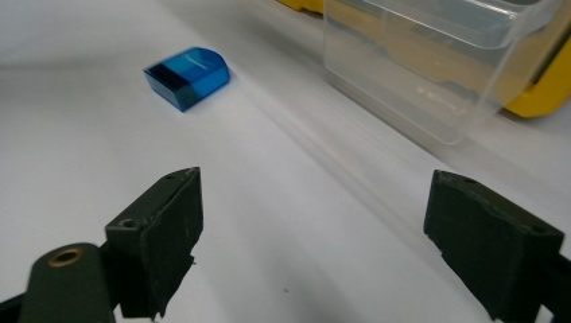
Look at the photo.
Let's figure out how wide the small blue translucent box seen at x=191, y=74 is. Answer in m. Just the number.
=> 0.064
